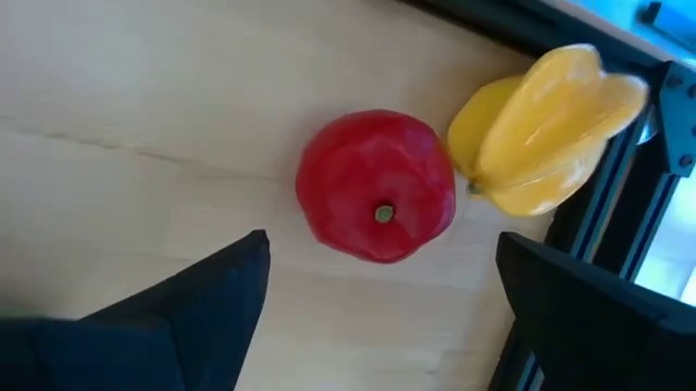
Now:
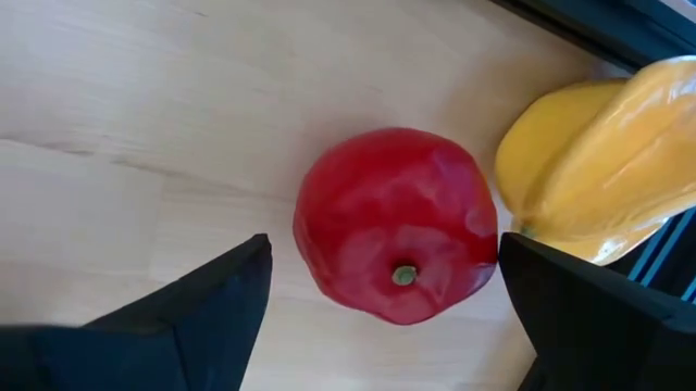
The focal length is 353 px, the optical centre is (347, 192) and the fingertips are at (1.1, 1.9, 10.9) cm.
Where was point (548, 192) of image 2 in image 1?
[484, 151]
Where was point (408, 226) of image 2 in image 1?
[384, 173]
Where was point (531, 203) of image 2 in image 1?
[474, 164]
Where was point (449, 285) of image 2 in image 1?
[421, 220]
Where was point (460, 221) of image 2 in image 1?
[424, 168]
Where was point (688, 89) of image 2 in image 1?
[584, 67]
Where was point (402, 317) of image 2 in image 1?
[384, 253]
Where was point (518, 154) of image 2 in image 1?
[464, 130]
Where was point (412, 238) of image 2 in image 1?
[388, 183]
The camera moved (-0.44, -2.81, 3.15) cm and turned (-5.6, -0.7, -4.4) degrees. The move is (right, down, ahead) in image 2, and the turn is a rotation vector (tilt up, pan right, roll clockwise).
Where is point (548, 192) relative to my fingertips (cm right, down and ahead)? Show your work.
Match in image 1: (484, 151)
Lens distortion: small
Without the rotation = (484, 151) rotated by (5.6, 0.7, 4.4) degrees = (495, 126)
Parallax in y = 126 - 192 = -66 px
Pixels from centre = 126 - 192 = -66 px
Depth = (focal length * move down - pixels from centre * move ahead) / parallax = (353 * (-2.81) - (-66) * 3.15) / (-66) = (-991.93 - (-207.9)) / (-66) = -784.03 / (-66) = 11.9 cm
Right of the camera = (x - centre x) * depth / focal length = (548 - 347) * 11.9 / 353 = 6.8 cm
Down from the camera = (y - centre y) * depth / focal length = (192 - 192) * 11.9 / 353 = 0.0 cm
Offset = (right, down, depth) - fingertips = (6.8, 0.0, 11.9) - (1.1, 1.9, 10.9) = (5.7, -1.9, 1.0) cm
Would the fingertips close on that exact spot? no
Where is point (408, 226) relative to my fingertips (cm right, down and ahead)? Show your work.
Match in image 1: (384, 173)
Lens distortion: small
Without the rotation = (384, 173) rotated by (5.6, 0.7, 4.4) degrees = (391, 141)
Parallax in y = 141 - 226 = -85 px
Pixels from centre = 141 - 192 = -51 px
Depth = (focal length * move down - pixels from centre * move ahead) / parallax = (353 * (-2.81) - (-51) * 3.15) / (-85) = (-991.93 - (-160.65)) / (-85) = -831.28 / (-85) = 9.8 cm
Right of the camera = (x - centre x) * depth / focal length = (408 - 347) * 9.8 / 353 = 1.7 cm
Down from the camera = (y - centre y) * depth / focal length = (226 - 192) * 9.8 / 353 = 0.9 cm
Offset = (right, down, depth) - fingertips = (1.7, 0.9, 9.8) - (1.1, 1.9, 10.9) = (0.6, -1.0, -1.1) cm
Would the fingertips close on that exact spot? maybe
